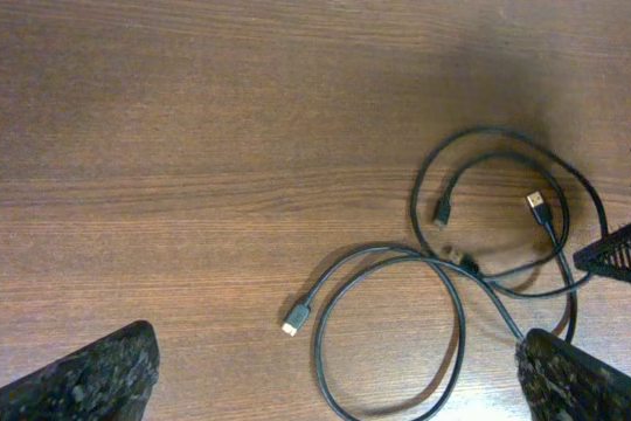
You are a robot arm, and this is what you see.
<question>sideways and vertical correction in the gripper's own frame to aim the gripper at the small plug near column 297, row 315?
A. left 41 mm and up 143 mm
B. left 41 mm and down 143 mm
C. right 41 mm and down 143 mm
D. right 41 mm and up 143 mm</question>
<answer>B.</answer>
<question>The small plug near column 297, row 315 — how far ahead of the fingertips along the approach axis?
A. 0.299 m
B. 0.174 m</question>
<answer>B.</answer>
